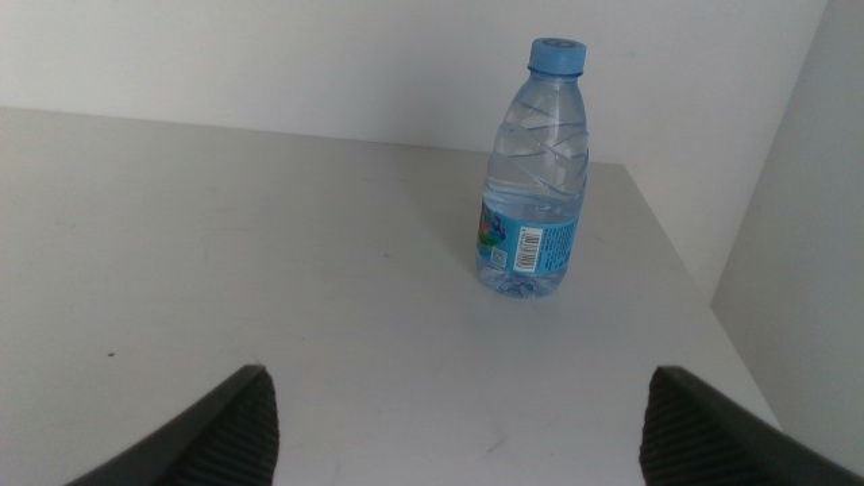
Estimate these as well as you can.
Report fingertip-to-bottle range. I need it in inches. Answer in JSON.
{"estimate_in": 10.8}

